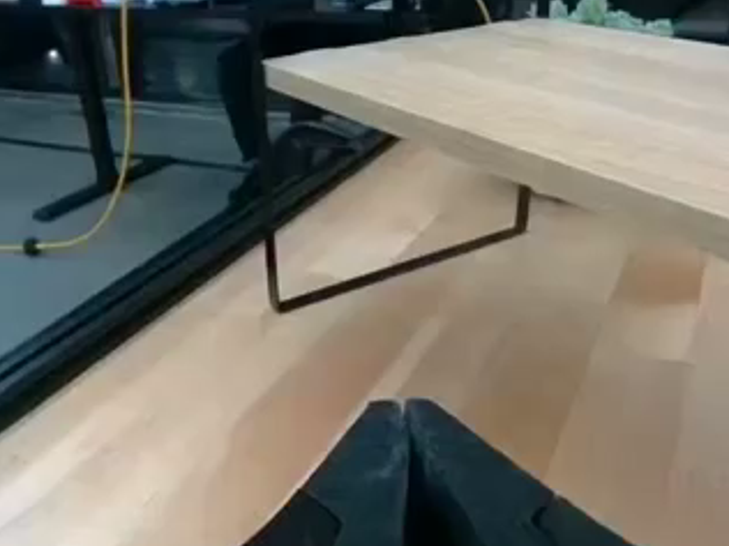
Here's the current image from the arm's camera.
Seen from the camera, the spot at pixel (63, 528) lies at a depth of 29.5 centimetres.
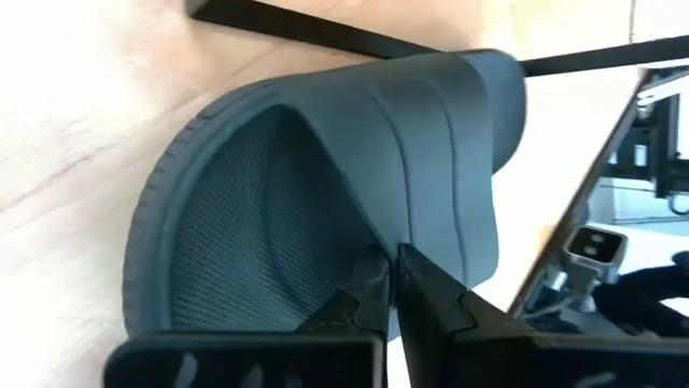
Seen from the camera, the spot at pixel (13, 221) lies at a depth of 9.8 centimetres.
